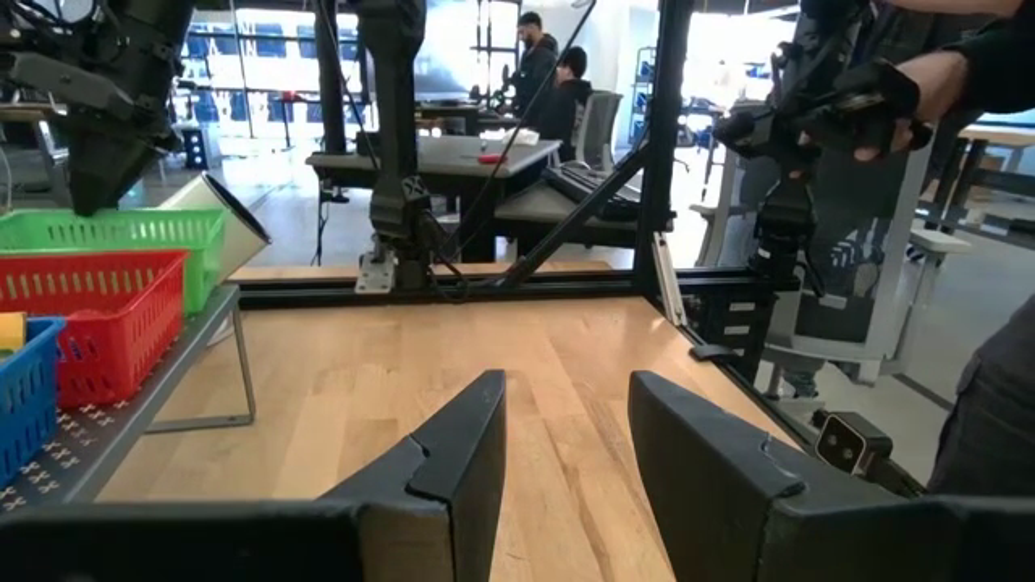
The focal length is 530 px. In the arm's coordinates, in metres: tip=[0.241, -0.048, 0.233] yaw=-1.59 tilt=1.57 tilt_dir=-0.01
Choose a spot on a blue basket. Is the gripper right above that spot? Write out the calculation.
Blue basket: pixel (29, 366)
Spot straight below the gripper: below the image
Offset right in the image ≈ -0.229 m
Offset up in the image ≈ 0.110 m
Image right, in the arm's axes = (cos(yaw), sin(yaw)) = (cos(-1.59), sin(-1.59)) = (-0.019, -1.000)
Image up, in the arm's axes = (-sin(yaw), cos(yaw)) = (1.000, -0.019)
Move = offset right × image right + offset up × image up = -0.229 × (-0.019, -1.000) + 0.110 × (1.000, -0.019) = (0.114, 0.227) m
New position = tip + move = (0.241, -0.048) + (0.114, 0.227) = (0.355, 0.179) m
Distance to move = √(0.114² + 0.227²) = 0.254 m
Lined up (within 0.02 m)? 0.254 ≥ 0.02, so no
